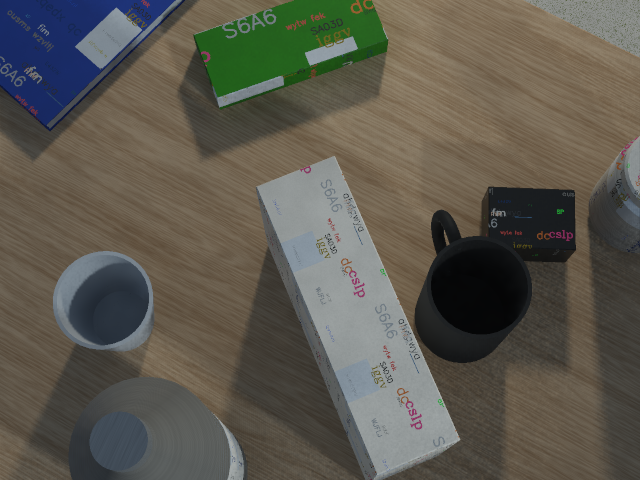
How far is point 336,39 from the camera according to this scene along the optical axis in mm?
926

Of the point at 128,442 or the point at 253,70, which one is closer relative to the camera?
the point at 128,442

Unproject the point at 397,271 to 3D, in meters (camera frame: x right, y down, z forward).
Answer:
(0.064, 0.026, 0.899)

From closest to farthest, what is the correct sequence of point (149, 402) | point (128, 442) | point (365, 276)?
point (128, 442) < point (149, 402) < point (365, 276)

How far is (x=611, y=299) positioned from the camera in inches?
35.10

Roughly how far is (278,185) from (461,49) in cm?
28.2

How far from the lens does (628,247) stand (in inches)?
34.79

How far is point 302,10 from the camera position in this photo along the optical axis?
93.4 cm

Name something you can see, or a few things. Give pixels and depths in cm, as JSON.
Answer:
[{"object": "bottle", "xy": [152, 436], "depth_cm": 57.5}]

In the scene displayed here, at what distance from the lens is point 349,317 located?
72.8 centimetres

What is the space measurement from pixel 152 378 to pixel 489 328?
1.106 ft

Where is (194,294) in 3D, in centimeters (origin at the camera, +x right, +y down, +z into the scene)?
(-10.4, 4.5, 89.5)

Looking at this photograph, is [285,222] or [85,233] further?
[85,233]

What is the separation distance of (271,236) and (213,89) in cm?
17.7

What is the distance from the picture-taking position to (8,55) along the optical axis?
93.6 centimetres

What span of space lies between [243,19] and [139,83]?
10.7 centimetres

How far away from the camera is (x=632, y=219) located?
82.7 centimetres

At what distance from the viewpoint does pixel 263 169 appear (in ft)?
3.029
